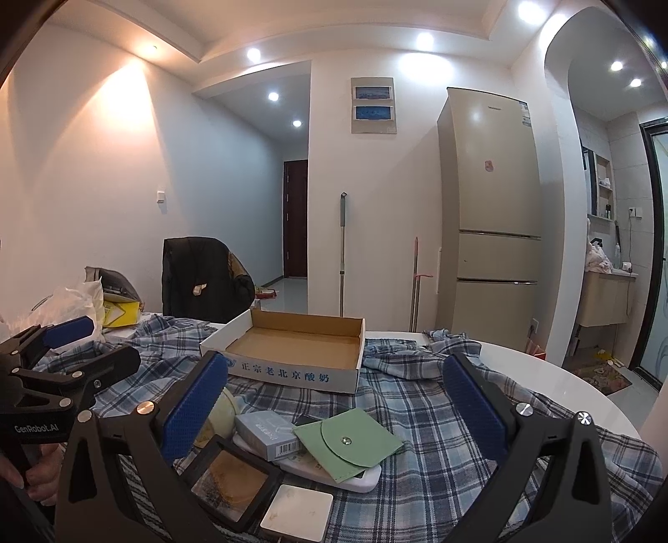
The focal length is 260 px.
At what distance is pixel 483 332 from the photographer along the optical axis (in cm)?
123.4

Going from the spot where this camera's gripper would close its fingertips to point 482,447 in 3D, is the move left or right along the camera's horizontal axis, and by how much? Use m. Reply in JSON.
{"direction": "right", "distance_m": 0.049}

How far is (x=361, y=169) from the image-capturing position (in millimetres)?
1669

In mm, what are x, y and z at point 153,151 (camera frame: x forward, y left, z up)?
(1547, 1488, 1055)

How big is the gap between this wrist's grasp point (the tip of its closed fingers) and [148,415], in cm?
9.4

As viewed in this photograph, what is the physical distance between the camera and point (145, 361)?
325mm

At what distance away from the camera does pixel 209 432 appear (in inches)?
7.50

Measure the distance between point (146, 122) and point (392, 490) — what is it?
2.44 meters

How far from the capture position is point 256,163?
3408 millimetres

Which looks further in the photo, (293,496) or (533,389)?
(533,389)

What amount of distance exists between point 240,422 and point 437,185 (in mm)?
1771

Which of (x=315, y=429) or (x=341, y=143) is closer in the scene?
(x=315, y=429)

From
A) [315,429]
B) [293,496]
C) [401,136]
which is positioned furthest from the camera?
[401,136]

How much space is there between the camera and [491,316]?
1207 mm

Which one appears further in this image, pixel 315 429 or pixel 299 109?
pixel 299 109

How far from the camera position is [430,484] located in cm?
16.7

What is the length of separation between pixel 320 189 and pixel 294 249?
291.4 cm

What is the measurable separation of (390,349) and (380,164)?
153.5 cm

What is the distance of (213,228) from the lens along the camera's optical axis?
259.7cm

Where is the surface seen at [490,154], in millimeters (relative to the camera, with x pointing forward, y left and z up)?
(1039, -823, 648)

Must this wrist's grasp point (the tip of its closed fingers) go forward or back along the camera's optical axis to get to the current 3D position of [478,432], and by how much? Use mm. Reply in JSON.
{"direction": "back", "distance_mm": 63}

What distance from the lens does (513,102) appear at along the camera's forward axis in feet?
3.02

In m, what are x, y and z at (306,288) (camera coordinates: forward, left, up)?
(3.934, 0.403, -0.142)

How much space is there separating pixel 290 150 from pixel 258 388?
4.71 m

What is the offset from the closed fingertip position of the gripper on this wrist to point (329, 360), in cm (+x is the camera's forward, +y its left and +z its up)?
(27.7, 0.7, -9.6)

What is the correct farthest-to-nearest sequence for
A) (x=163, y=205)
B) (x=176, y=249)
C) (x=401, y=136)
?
1. (x=163, y=205)
2. (x=401, y=136)
3. (x=176, y=249)

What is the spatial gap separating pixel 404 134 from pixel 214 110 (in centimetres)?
214.6
